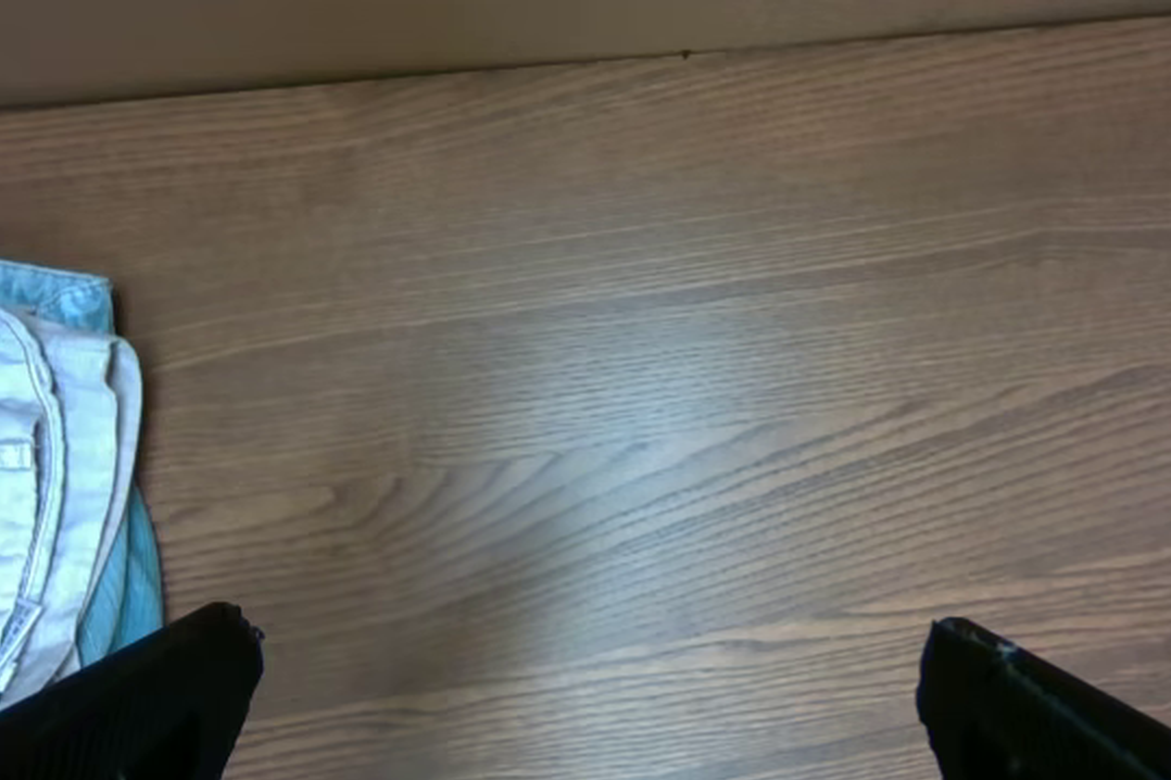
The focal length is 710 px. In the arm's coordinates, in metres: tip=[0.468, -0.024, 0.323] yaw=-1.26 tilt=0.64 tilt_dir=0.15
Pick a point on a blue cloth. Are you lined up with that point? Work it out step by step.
Blue cloth: pixel (68, 296)
Where the gripper would land if it went straight down: (519, 546)
Gap right in the image ≈ -0.242 m
Gap up in the image ≈ 0.129 m
Image right, in the arm's axes = (cos(yaw), sin(yaw)) = (cos(-1.26), sin(-1.26)) = (0.306, -0.952)
Image up, in the arm's axes = (-sin(yaw), cos(yaw)) = (0.952, 0.306)
Move = gap right × image right + gap up × image up = -0.242 × (0.306, -0.952) + 0.129 × (0.952, 0.306) = (0.049, 0.270) m
New position = tip + move = (0.468, -0.024) + (0.049, 0.270) = (0.517, 0.246) m
Distance to move = √(0.049² + 0.270²) = 0.274 m
Lined up (within 0.02 m)? 0.274 ≥ 0.02, so no
